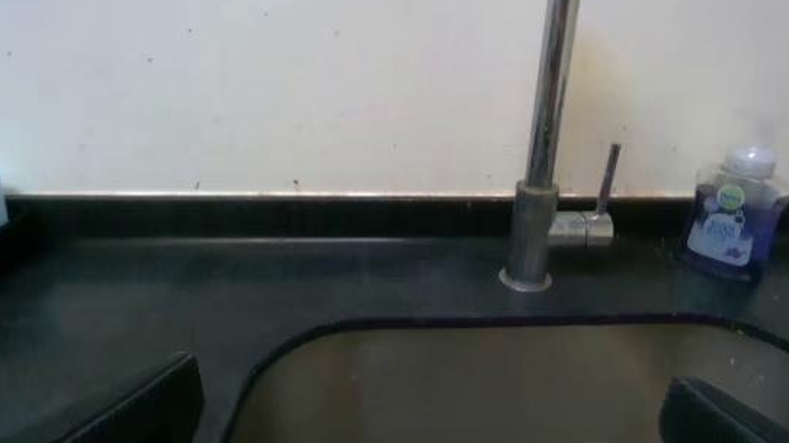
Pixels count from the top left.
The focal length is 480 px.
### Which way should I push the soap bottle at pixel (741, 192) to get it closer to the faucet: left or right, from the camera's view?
left

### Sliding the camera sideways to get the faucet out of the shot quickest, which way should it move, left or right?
left

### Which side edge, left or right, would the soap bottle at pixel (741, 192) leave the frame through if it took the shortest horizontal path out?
right

